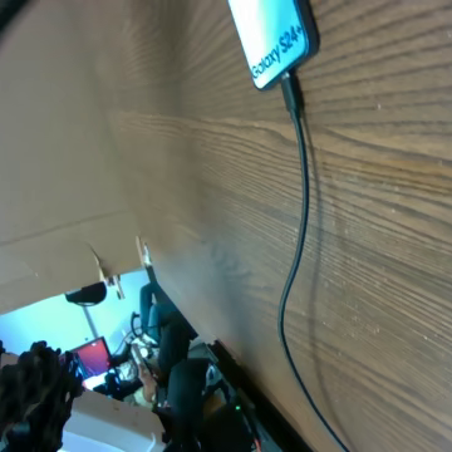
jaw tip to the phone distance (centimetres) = 21.3
